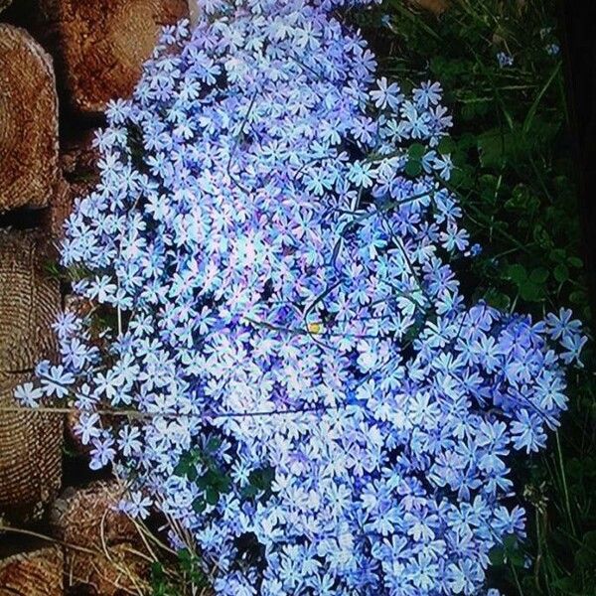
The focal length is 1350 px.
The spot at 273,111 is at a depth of 40.1 in.
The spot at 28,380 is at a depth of 43.5 in.
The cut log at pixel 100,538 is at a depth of 45.1 in.
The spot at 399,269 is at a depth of 39.3 in.
